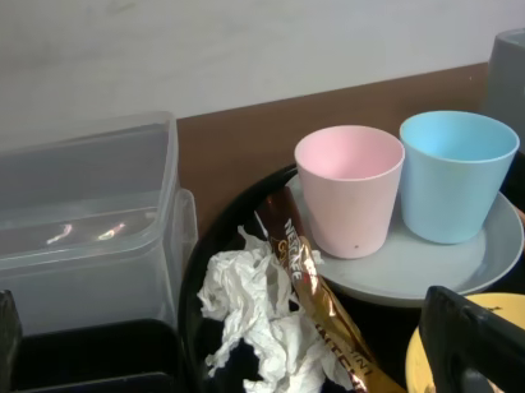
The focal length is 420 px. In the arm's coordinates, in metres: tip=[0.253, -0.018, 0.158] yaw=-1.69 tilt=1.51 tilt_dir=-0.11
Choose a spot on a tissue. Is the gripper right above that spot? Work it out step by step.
Tissue: pixel (248, 309)
Going straight down, the gripper lands: below the image
Error right in the image ≈ -0.003 m
Error up in the image ≈ 0.117 m
Image right, in the arm's axes = (cos(yaw), sin(yaw)) = (cos(-1.69), sin(-1.69)) = (-0.119, -0.993)
Image up, in the arm's axes = (-sin(yaw), cos(yaw)) = (0.993, -0.119)
Move = error right × image right + error up × image up = -0.003 × (-0.119, -0.993) + 0.117 × (0.993, -0.119) = (0.117, -0.011) m
New position = tip + move = (0.253, -0.018) + (0.117, -0.011) = (0.370, -0.029) m
Length of the move = √(0.117² + (-0.011)²) = 0.118 m
Lined up (within 0.02 m)? 0.118 ≥ 0.02, so no
